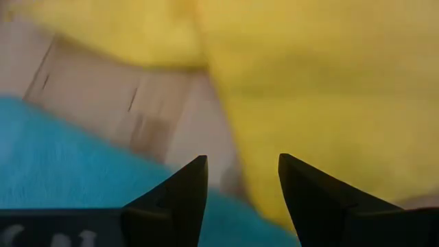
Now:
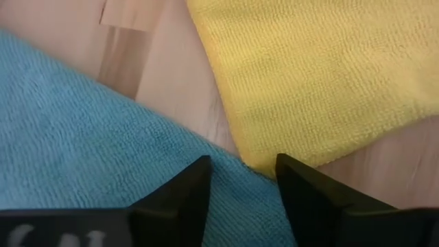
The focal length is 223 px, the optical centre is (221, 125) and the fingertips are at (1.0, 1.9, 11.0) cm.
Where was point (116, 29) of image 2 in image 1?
[143, 118]
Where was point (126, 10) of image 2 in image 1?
[153, 102]
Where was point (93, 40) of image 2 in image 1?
[122, 125]
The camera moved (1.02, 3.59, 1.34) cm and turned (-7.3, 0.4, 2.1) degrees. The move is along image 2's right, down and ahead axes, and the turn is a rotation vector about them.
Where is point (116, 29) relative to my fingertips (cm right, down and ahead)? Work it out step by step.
In image 1: (143, 118)
Lens distortion: small
Corrected for the turn = (143, 118) rotated by (7.3, -0.4, -2.1) degrees = (140, 92)
Disparity in y = 92 - 29 = 63 px
Pixels from centre = 92 - 125 = -33 px
Depth = (focal length * move down - pixels from centre * move ahead) / disparity = (223 * 3.59 - (-33) * 1.34) / 63 = (800.57 - (-44.22)) / 63 = 844.79 / 63 = 13.4 cm
Right of the camera = (x - centre x) * depth / focal length = (116 - 221) * 13.4 / 223 = -6.3 cm
Down from the camera = (y - centre y) * depth / focal length = (29 - 125) * 13.4 / 223 = -5.8 cm
From the fingertips = (right, down, depth) - fingertips = (-6.3, -5.8, 13.4) - (1.0, 1.9, 11.0) = (-7.3, -7.7, 2.4) cm
Between the fingers? no
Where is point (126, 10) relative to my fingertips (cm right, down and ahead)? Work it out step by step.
In image 1: (153, 102)
Lens distortion: small
Corrected for the turn = (153, 102) rotated by (7.3, -0.4, -2.1) degrees = (149, 75)
Disparity in y = 75 - 10 = 65 px
Pixels from centre = 75 - 125 = -50 px
Depth = (focal length * move down - pixels from centre * move ahead) / disparity = (223 * 3.59 - (-50) * 1.34) / 65 = (800.57 - (-67)) / 65 = 867.57 / 65 = 13.3 cm
Right of the camera = (x - centre x) * depth / focal length = (126 - 221) * 13.3 / 223 = -5.7 cm
Down from the camera = (y - centre y) * depth / focal length = (10 - 125) * 13.3 / 223 = -6.9 cm
From the fingertips = (right, down, depth) - fingertips = (-5.7, -6.9, 13.3) - (1.0, 1.9, 11.0) = (-6.7, -8.8, 2.3) cm
Between the fingers? no
